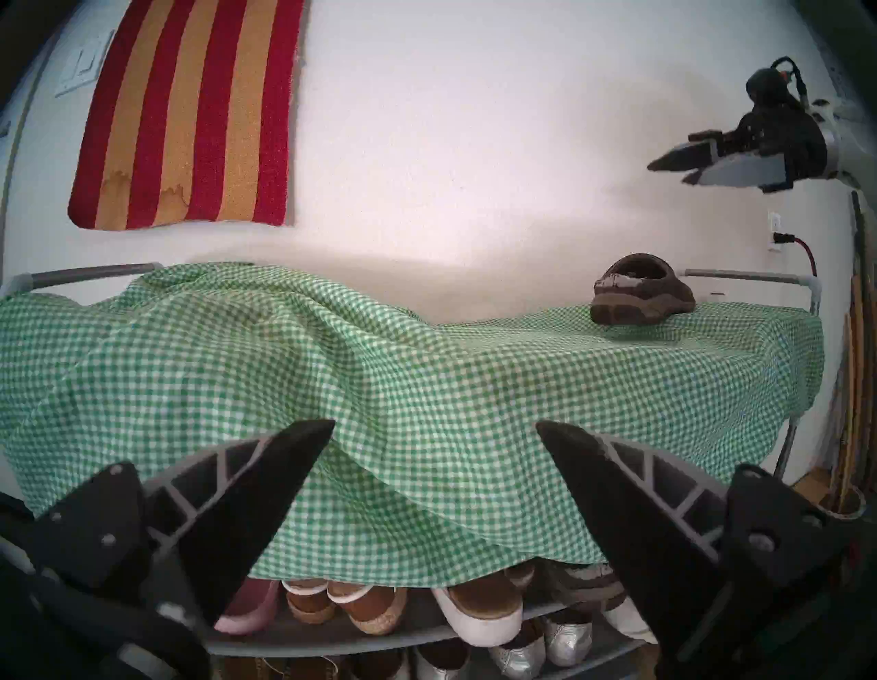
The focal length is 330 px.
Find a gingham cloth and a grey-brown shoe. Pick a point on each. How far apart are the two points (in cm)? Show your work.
Gingham cloth: at (433, 487), depth ~ 20.1 cm
Grey-brown shoe: at (638, 291), depth ~ 34.9 cm
Gap across the image ~ 26.5 cm
Depth gap = 34.9 - 20.1 = 14.8 cm
Total distance = sqrt(gap across the image**2 + depth gap**2) = sqrt(26.5**2 + 14.8**2) = 30.4 cm
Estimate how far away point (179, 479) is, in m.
0.065
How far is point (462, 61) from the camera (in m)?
0.483
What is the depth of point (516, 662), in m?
0.341
